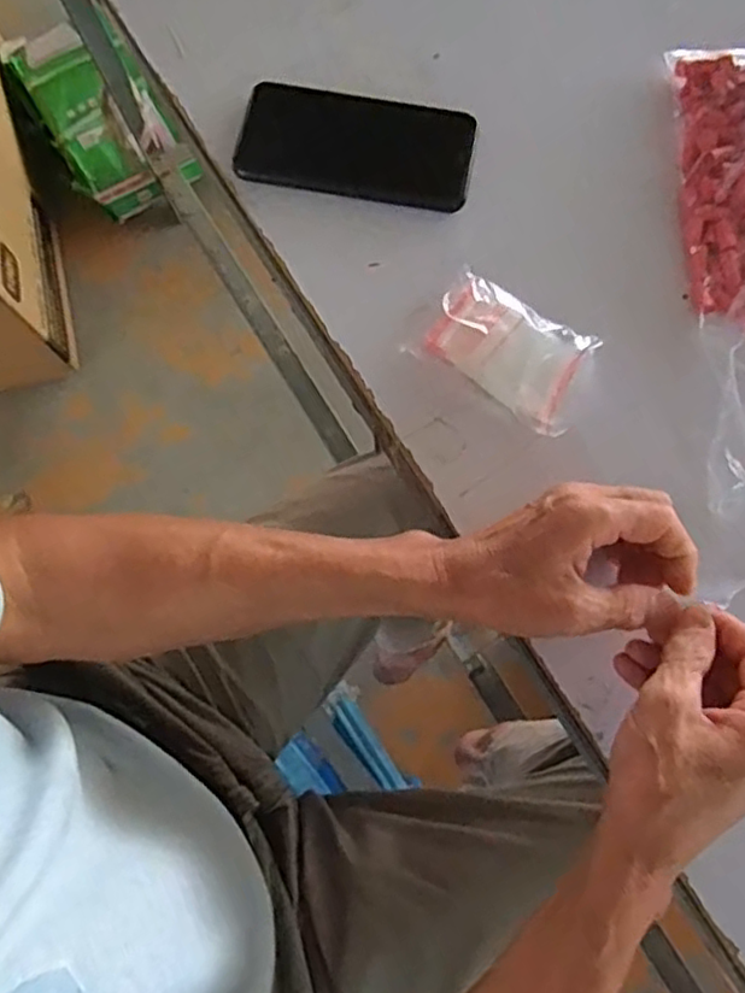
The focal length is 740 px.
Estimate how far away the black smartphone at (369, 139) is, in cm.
50.6
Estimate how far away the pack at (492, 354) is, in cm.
46.1
